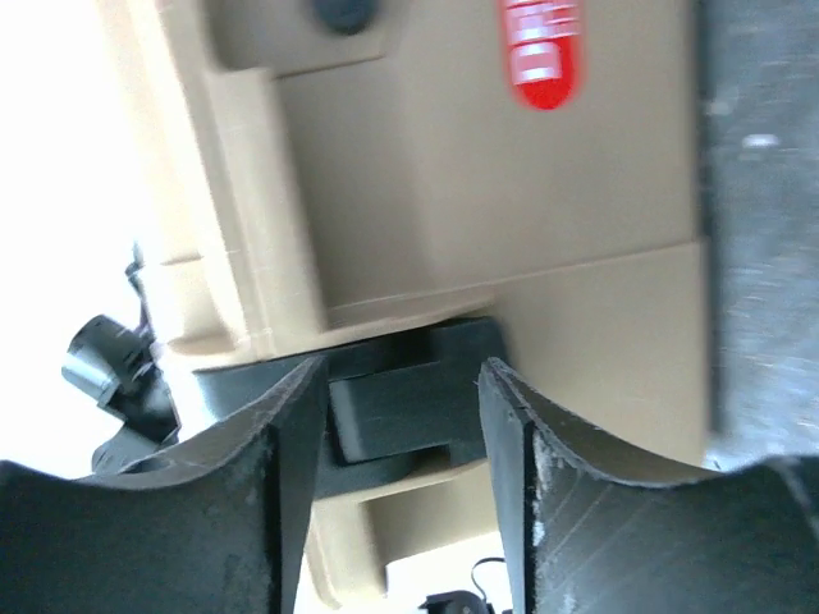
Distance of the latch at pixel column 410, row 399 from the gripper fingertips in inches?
1 inch in a straight line.
